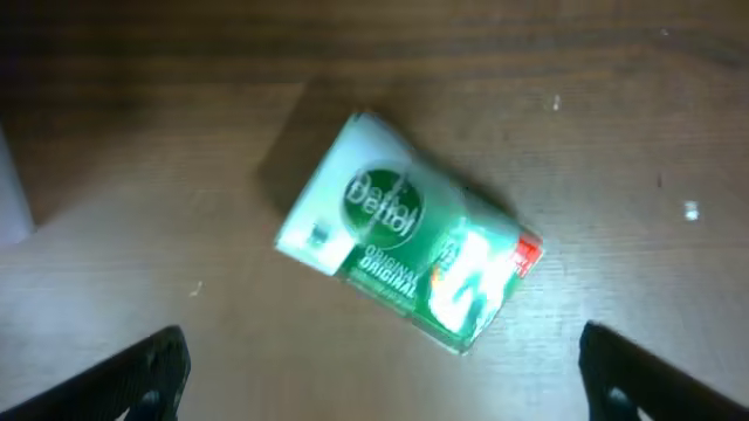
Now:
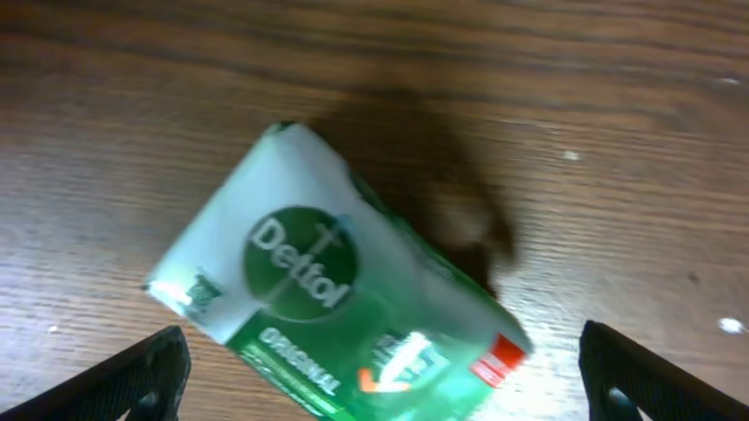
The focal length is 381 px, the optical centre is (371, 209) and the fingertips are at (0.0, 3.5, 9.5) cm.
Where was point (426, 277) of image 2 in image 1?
[467, 205]
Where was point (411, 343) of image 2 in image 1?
[462, 251]
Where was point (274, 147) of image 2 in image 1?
[354, 131]
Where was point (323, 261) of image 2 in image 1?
[396, 204]
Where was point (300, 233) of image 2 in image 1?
[378, 187]
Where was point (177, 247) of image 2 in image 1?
[294, 210]
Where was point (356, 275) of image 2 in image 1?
[420, 211]
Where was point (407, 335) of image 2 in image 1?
[458, 247]
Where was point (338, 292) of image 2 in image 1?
[408, 225]
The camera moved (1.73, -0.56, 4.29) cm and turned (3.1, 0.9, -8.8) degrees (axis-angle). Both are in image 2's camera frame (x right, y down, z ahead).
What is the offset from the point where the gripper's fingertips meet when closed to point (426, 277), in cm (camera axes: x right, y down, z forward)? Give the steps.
Match in image 1: (467, 205)
Lens distortion: small
With the camera's turn undone = (467, 205) rotated by (-3.1, -0.9, 8.8) degrees = (459, 240)
Parallax in y = 240 - 277 = -37 px
Pixels from centre = 240 - 209 = 31 px
Depth = (focal length * move down - pixels from centre * move ahead) / parallax = (381 * (-0.56) - 31 * 4.29) / (-37) = (-213.36 - 132.99) / (-37) = -346.35 / (-37) = 9.4 cm
Right of the camera = (x - centre x) * depth / focal length = (426 - 371) * 9.4 / 381 = 1.4 cm
Down from the camera = (y - centre y) * depth / focal length = (277 - 209) * 9.4 / 381 = 1.7 cm
From the fingertips = (right, down, depth) - fingertips = (1.4, 1.7, 9.4) - (0.0, 3.5, 9.5) = (1.4, -1.8, -0.1) cm
Between the fingers? maybe
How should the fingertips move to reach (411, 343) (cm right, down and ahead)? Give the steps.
Match in image 1: (462, 251)
Lens distortion: small
With the camera's turn undone = (462, 251) rotated by (-3.1, -0.9, 8.8) degrees = (447, 285)
Parallax in y = 285 - 343 = -58 px
Pixels from centre = 285 - 209 = 76 px
Depth = (focal length * move down - pixels from centre * move ahead) / parallax = (381 * (-0.56) - 76 * 4.29) / (-58) = (-213.36 - 326.04) / (-58) = -539.4 / (-58) = 9.3 cm
Right of the camera = (x - centre x) * depth / focal length = (411 - 371) * 9.3 / 381 = 1.0 cm
Down from the camera = (y - centre y) * depth / focal length = (343 - 209) * 9.3 / 381 = 3.3 cm
From the fingertips = (right, down, depth) - fingertips = (1.0, 3.3, 9.3) - (0.0, 3.5, 9.5) = (1.0, -0.2, -0.2) cm
Between the fingers? yes
